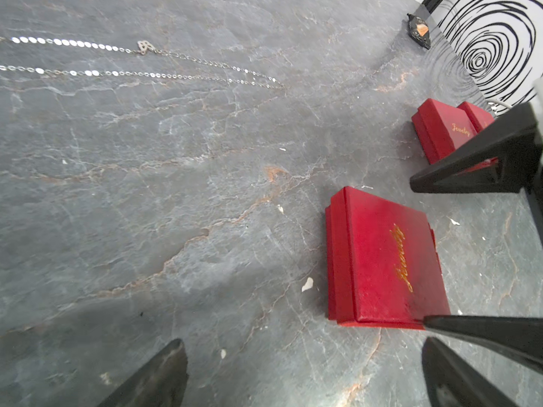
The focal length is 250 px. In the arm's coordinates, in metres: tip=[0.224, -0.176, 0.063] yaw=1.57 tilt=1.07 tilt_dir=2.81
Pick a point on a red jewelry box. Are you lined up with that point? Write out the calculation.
Red jewelry box: at (387, 289)
Where the gripper would land if lowered vertically: (249, 347)
Offset right in the image ≈ 0.073 m
Offset up in the image ≈ 0.030 m
Image right, in the arm's axes = (cos(yaw), sin(yaw)) = (cos(1.57), sin(1.57)) = (0.001, 1.000)
Image up, in the arm's axes = (-sin(yaw), cos(yaw)) = (-1.000, 0.001)
Move = offset right × image right + offset up × image up = 0.073 × (0.001, 1.000) + 0.030 × (-1.000, 0.001) = (-0.030, 0.073) m
Goal = tip + move = (0.224, -0.176) + (-0.030, 0.073) = (0.194, -0.103) m
Length of the move = √((-0.030)² + 0.073²) = 0.079 m
Lined up (within 0.02 m)? 0.079 ≥ 0.02, so no
